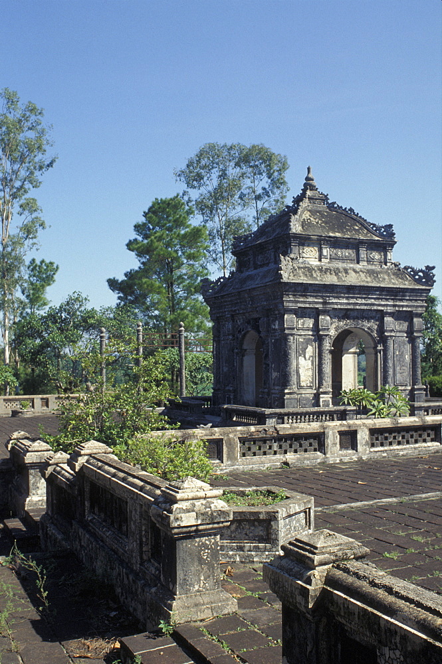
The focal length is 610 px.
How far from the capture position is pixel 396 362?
20125mm

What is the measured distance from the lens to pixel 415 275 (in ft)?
68.1

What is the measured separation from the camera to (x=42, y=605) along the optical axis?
560 centimetres

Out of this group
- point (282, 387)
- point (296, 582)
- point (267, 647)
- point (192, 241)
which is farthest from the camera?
point (192, 241)

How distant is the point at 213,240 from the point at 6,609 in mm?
37630

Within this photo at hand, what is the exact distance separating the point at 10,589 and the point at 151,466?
2.17 m

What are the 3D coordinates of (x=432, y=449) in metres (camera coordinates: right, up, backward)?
(4.62, -2.58, -13.43)

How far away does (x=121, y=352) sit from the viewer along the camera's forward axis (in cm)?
1012

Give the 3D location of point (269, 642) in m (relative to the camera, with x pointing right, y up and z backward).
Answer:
(0.34, -2.20, -4.35)

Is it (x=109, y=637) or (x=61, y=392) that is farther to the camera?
(x=61, y=392)

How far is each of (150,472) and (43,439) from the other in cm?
397

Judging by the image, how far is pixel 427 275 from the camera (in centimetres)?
2069

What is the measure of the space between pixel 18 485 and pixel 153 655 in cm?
685

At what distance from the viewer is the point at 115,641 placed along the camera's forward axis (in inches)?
188

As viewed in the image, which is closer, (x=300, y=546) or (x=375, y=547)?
(x=300, y=546)

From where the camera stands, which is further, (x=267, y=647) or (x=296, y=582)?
(x=267, y=647)

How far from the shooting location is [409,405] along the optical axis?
1939cm

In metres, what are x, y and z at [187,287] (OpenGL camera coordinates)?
(-2.14, 2.85, -39.53)

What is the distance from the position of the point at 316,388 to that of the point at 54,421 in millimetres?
11800

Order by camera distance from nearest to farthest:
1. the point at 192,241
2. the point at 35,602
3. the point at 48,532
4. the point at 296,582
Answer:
the point at 296,582
the point at 35,602
the point at 48,532
the point at 192,241

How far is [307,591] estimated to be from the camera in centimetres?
300

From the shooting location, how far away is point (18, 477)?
34.2 feet

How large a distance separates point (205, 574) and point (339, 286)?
49.4ft
